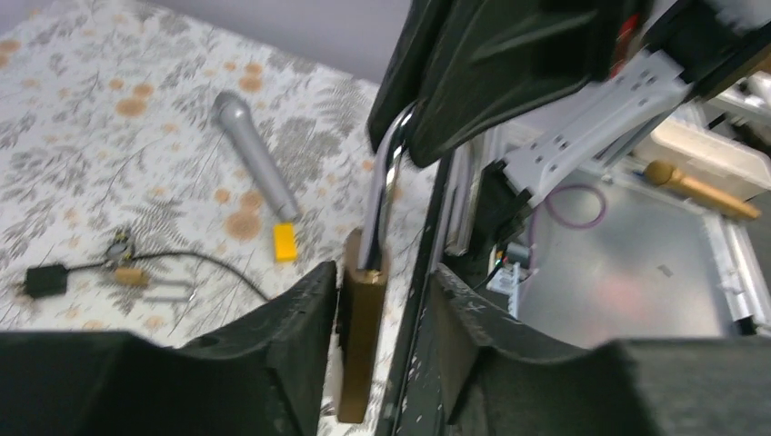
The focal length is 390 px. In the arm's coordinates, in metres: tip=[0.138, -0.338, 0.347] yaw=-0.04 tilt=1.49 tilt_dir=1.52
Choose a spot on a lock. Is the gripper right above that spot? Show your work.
Lock: at (362, 344)
Going straight down, the gripper lands at: (314, 416)
Offset right in the picture ≈ -0.008 m, ignoring height (the point only appears right of the landing spot because of the viewpoint)
Offset up in the picture ≈ -0.031 m, ignoring height (the point only appears above the landing spot because of the viewpoint)
Picture right, in the arm's axes = (cos(yaw), sin(yaw)) = (cos(-0.04), sin(-0.04)) = (0.999, -0.040)
Picture up, in the arm's axes = (-sin(yaw), cos(yaw)) = (0.040, 0.999)
Move = offset right × picture right + offset up × picture up = -0.008 × (0.999, -0.040) + (-0.031) × (0.040, 0.999) = (-0.009, -0.031) m
Target = tip + move = (0.138, -0.338) + (-0.009, -0.031) = (0.129, -0.369) m
Length of the move = √((-0.009)² + (-0.031)²) = 0.032 m
Lined up (within 0.02 m)? 0.032 ≥ 0.02, so no
